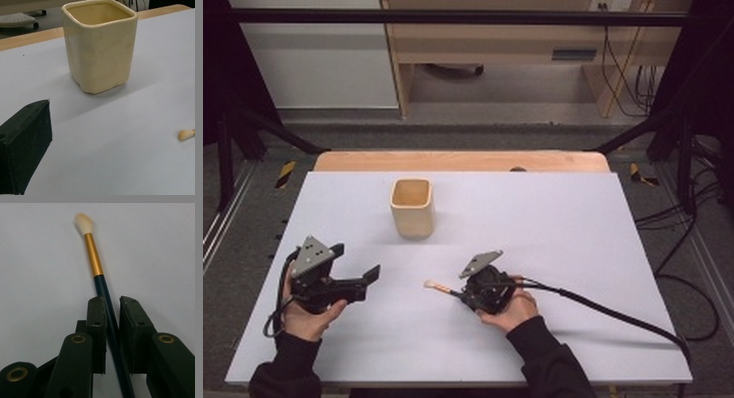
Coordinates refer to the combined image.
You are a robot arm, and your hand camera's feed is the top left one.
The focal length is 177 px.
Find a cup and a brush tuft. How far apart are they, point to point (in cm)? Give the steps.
Cup: pixel (99, 45), depth: about 20.8 cm
Brush tuft: pixel (186, 135), depth: about 22.3 cm
Gap across the image: about 15.5 cm
Depth gap = 22.3 - 20.8 = 1.5 cm
Straight-line distance = sqrt(gap across the image^2 + depth gap^2) = sqrt(15.5^2 + 1.5^2) = 15.6 cm
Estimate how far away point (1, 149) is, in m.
0.061
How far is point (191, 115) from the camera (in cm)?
24.9
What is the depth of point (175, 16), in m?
0.511
